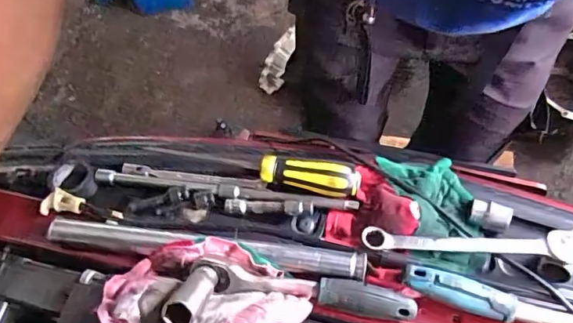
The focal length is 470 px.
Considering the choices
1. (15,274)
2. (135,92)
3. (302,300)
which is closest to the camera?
(302,300)

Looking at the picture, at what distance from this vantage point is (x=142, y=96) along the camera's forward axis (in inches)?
73.57

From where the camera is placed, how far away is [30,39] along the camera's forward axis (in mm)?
405

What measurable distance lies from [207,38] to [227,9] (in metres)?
0.156

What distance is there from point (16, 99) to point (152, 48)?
1.578 m

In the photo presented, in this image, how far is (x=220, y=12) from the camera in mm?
2037

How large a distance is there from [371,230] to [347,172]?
0.223 feet

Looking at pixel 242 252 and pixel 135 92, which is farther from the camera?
pixel 135 92

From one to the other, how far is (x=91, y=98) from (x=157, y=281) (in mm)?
1553

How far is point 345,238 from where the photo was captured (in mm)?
473

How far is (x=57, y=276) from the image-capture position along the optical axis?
0.474 metres

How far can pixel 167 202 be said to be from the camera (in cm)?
49.8

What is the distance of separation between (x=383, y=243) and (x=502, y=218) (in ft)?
0.411

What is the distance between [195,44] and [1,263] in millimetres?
1650

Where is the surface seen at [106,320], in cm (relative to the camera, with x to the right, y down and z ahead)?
(-13.8, 12.2, 36.8)

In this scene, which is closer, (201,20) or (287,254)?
(287,254)

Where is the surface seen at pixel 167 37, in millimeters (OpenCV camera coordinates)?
(-479, -503, 1969)

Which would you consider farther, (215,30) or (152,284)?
(215,30)

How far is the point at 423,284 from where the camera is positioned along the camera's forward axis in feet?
1.368

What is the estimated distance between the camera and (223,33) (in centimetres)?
201.7

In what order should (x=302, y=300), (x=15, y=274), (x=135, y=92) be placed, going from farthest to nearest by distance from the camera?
(x=135, y=92) → (x=15, y=274) → (x=302, y=300)

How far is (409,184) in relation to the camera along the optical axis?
1.619 ft

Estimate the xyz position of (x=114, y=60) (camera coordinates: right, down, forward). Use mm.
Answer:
(-658, -385, 1871)
